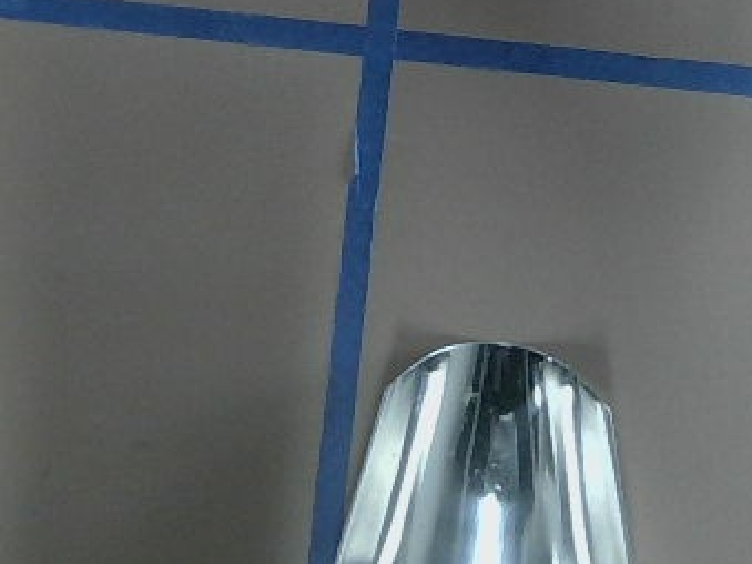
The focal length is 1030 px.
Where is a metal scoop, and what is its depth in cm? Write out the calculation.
Location: (480, 560)
Endpoints: (344, 529), (626, 529)
Span in the image = 626 - 344 = 282 px
Actual span ≈ 8.9 cm
Distance = focal length × actual span / span in the image = 1030 × 8.9 / 282 = 32.5 cm
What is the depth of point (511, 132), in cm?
34.0
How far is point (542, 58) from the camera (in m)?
0.340
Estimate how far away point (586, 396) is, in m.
0.330
